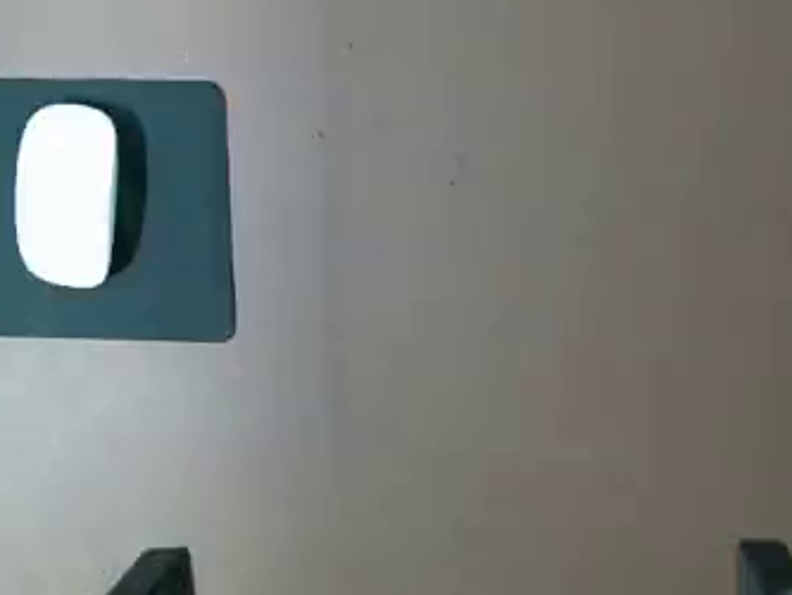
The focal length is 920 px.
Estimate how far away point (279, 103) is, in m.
0.56
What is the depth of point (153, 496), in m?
0.60
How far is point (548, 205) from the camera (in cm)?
55.9
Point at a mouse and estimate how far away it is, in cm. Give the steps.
Position in the image: (70, 146)
Edges: (60, 286), (73, 103)
Size in the image = √((73 - 60)² + (286 - 103)²) = 183 px
True size ≈ 11.3 cm
Depth = focal length · true size / size in the image = 920 · 11.3 / 183 = 56.8 cm
